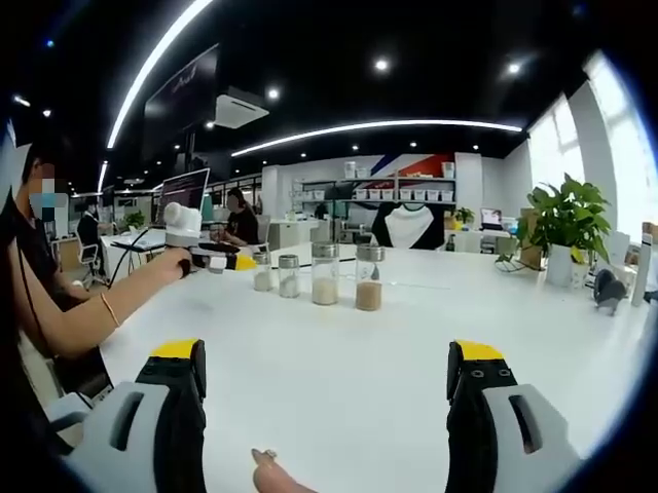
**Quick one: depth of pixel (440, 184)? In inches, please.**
173.5 in

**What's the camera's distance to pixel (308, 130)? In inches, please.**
164.3 in

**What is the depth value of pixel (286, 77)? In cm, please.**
233.3 cm

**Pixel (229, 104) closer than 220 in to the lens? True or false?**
true

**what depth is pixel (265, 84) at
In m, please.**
2.444 m

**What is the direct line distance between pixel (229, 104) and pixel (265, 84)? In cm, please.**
60.9 cm

